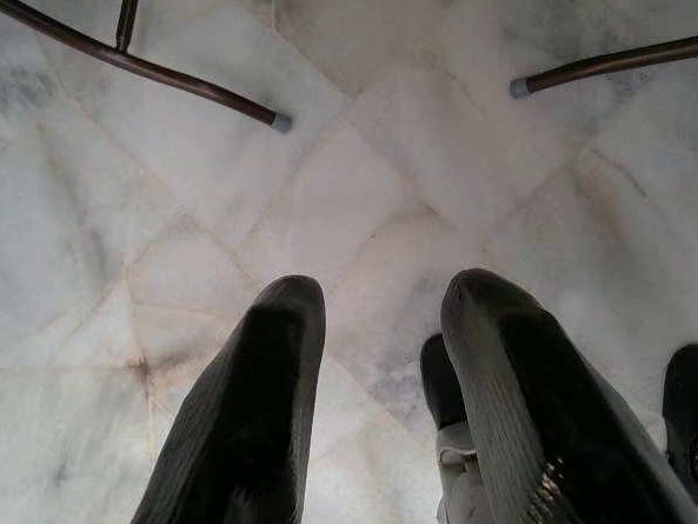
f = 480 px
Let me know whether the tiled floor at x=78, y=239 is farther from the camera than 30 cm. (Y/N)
Y
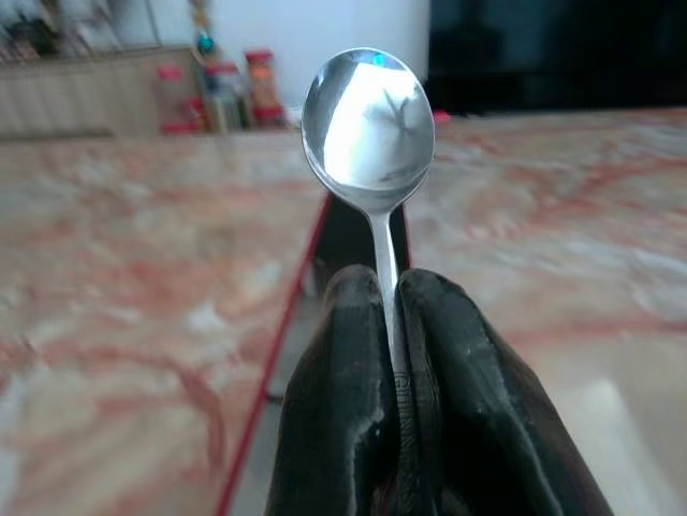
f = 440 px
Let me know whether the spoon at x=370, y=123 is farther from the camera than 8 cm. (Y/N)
Y
